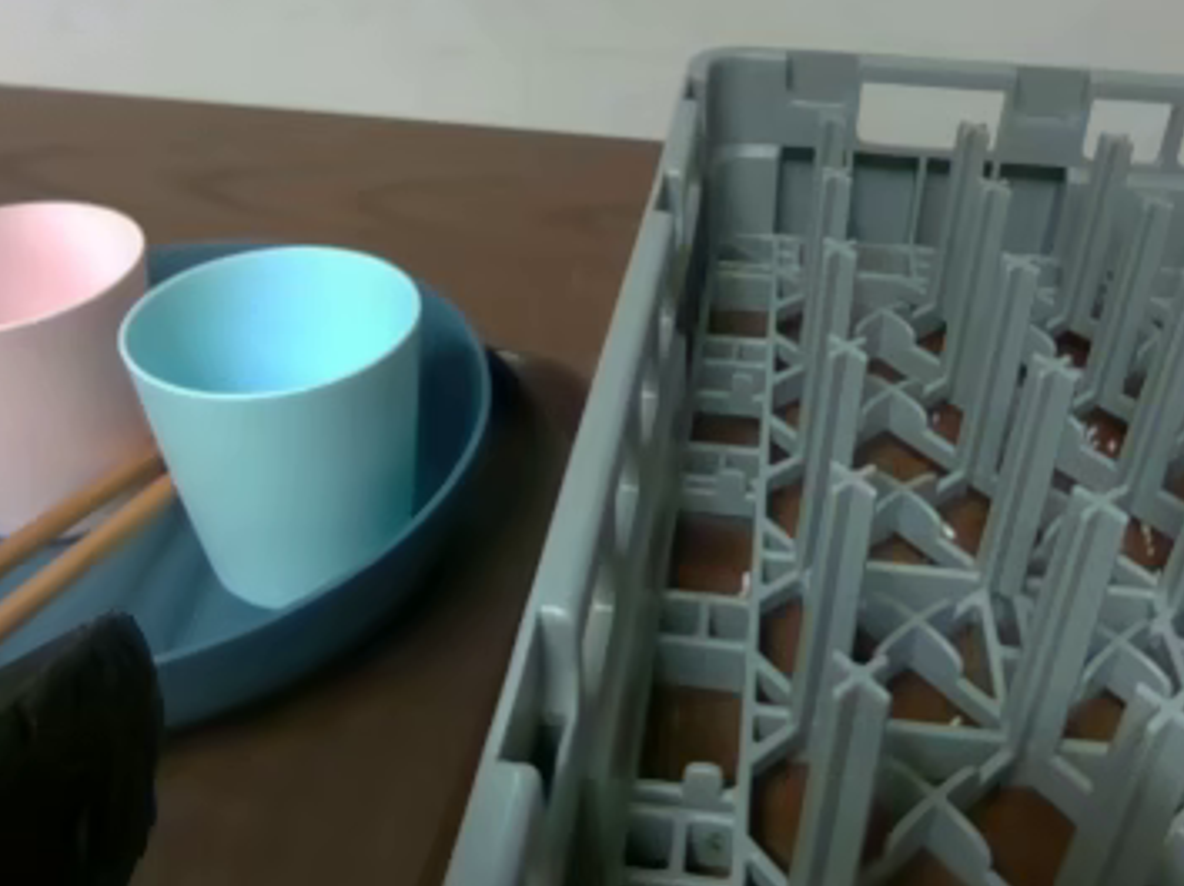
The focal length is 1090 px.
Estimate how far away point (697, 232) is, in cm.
40.9
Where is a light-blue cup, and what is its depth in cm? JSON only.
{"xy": [272, 339], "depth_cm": 31.4}
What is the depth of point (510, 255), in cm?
49.9
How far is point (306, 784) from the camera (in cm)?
26.6
